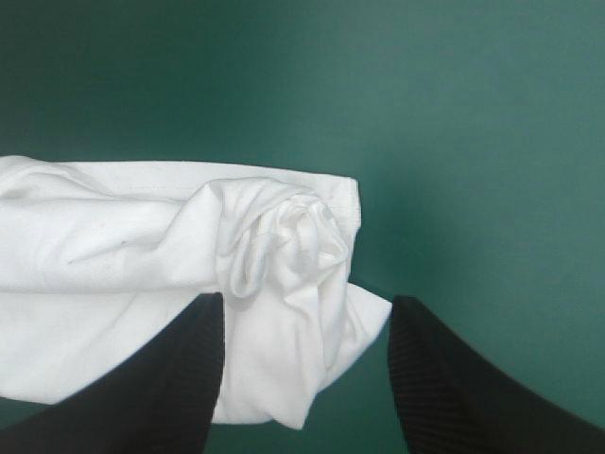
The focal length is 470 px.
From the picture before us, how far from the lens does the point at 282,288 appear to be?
20.9cm

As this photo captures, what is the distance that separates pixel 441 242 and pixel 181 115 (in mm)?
152

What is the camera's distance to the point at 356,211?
23.0cm

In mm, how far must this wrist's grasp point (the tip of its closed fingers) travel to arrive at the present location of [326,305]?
97

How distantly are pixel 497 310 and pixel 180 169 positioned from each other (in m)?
0.178

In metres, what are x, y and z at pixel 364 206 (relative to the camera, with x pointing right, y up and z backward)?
(0.032, -0.001, -0.238)

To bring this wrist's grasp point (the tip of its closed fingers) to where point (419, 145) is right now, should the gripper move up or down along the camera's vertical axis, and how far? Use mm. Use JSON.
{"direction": "up", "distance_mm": 62}

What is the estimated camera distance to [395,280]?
0.238 m

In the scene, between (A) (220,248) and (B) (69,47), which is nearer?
(A) (220,248)

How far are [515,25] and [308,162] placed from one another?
11.6cm

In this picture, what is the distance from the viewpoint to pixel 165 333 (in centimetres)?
9.5

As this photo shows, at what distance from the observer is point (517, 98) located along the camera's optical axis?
221mm

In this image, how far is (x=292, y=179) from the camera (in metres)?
0.239

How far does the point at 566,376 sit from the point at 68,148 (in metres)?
0.288

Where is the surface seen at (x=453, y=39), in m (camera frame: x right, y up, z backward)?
(0.072, 0.079, -0.224)

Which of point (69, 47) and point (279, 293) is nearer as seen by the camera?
point (279, 293)

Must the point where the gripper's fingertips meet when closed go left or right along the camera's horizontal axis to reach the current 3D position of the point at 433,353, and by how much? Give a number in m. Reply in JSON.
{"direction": "right", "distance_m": 0.024}

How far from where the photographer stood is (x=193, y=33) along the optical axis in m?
0.249

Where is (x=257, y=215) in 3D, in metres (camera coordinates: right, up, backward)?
(-0.019, -0.004, -0.196)

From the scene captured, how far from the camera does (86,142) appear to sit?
0.266m

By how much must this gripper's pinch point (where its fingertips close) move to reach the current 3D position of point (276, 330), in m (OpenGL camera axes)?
(-0.013, -0.025, -0.092)

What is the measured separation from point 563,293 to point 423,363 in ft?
0.540

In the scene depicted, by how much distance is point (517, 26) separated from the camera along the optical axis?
218mm

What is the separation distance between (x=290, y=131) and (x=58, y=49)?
0.142m
